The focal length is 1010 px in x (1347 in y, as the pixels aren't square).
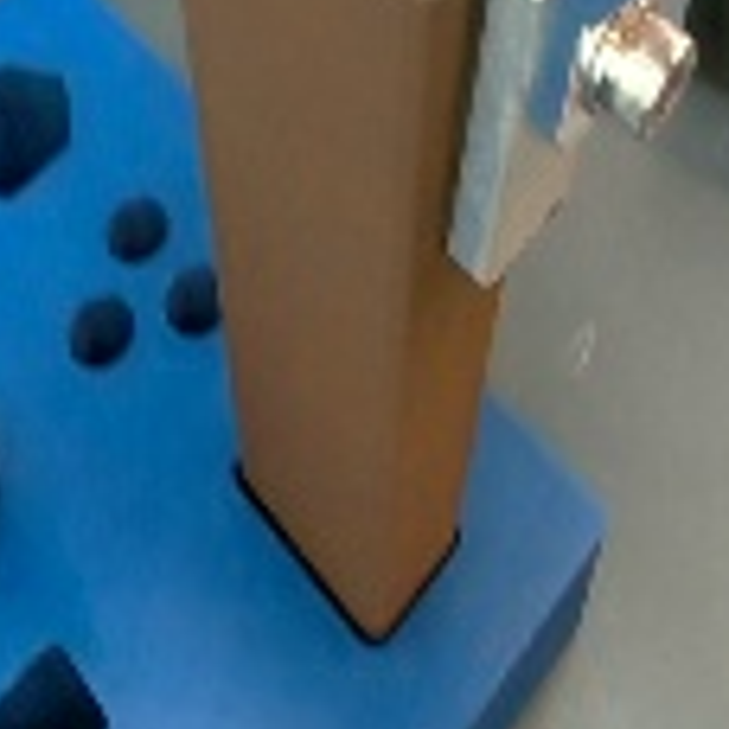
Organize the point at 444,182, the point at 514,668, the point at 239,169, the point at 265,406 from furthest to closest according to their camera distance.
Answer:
1. the point at 514,668
2. the point at 265,406
3. the point at 239,169
4. the point at 444,182

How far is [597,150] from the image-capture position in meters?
0.35

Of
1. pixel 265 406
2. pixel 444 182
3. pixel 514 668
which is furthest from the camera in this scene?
pixel 514 668

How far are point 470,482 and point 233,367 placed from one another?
6.6 centimetres

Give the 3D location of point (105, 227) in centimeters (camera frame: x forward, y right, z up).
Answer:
(28.0, -7.4, 2.9)

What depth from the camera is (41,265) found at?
0.27 m

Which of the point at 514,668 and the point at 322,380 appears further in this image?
the point at 514,668

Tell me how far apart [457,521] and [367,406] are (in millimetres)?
74

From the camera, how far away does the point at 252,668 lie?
0.747 ft

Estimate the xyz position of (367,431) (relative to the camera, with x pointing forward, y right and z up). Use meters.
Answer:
(0.173, 0.000, -0.008)

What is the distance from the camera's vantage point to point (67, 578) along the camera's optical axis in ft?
0.78

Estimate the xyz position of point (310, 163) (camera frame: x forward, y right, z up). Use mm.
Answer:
(144, -8, 22)

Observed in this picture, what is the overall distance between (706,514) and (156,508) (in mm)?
157

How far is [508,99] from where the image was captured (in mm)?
117

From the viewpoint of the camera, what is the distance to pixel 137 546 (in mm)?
240

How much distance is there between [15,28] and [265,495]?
15.9 cm

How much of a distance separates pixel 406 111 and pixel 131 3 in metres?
0.30

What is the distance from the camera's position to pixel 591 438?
305 millimetres

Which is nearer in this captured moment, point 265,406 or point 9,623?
point 265,406

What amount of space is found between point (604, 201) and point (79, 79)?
175 millimetres

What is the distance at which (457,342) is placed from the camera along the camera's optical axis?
0.17 m

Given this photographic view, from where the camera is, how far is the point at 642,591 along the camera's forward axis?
0.29 metres

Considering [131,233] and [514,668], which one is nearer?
[514,668]
